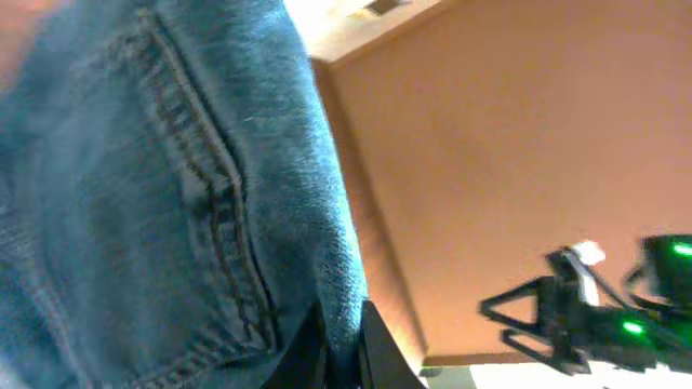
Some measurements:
The spot at (406, 347) — depth?
A) 173.8 cm B) 82.4 cm C) 56.8 cm D) 119.7 cm
Answer: B
The spot at (650, 222): more than 40 cm from the lens or not?
A) Yes B) No
Answer: A
At what distance from the camera does the spot at (316, 35) appear?
A) 33.3 cm B) 156.5 cm C) 72.2 cm D) 339.4 cm
Answer: C
Can you see whether the spot at (412, 325) or the spot at (601, 69) is farther from the camera?
A) the spot at (412, 325) B) the spot at (601, 69)
Answer: A
Need depth of the spot at (492, 104) from the camera.
A) 42.9 cm B) 24.2 cm C) 76.0 cm D) 13.6 cm
Answer: C
